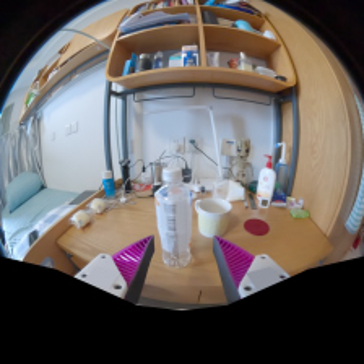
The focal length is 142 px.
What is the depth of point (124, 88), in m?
0.534
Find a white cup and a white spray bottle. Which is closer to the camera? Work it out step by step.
White cup: pixel (213, 217), depth ≈ 31.8 cm
White spray bottle: pixel (265, 179), depth ≈ 49.1 cm
Depths: 31.8 < 49.1
Answer: white cup
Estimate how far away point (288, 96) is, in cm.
40.7
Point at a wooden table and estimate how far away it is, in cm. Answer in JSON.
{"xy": [101, 237], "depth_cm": 33.2}
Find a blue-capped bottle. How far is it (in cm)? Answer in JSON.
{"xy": [109, 184], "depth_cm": 52.6}
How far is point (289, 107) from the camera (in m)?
0.459
